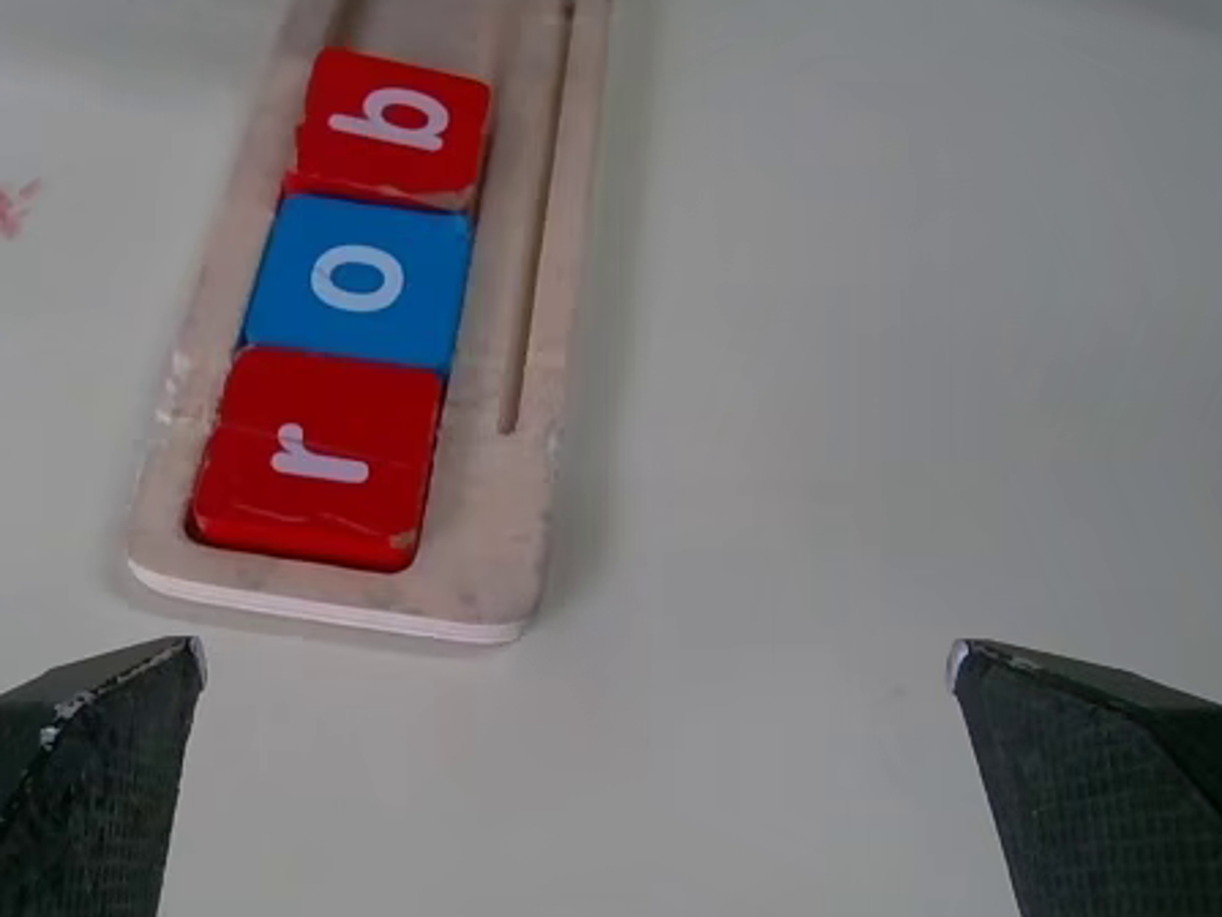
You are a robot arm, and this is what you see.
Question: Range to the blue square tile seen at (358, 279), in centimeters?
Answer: 16.6 centimeters.

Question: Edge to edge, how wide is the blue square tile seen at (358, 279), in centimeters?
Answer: 3.1 centimeters.

